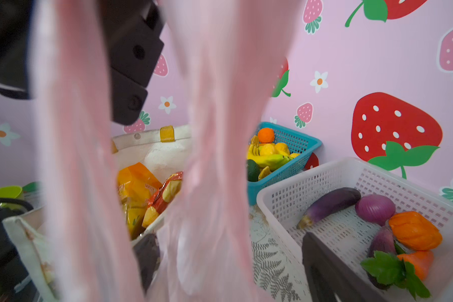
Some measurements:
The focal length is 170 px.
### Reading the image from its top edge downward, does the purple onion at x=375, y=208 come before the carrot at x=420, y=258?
yes

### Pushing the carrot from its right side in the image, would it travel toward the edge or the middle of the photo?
the middle

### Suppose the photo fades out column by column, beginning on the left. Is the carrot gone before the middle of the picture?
no

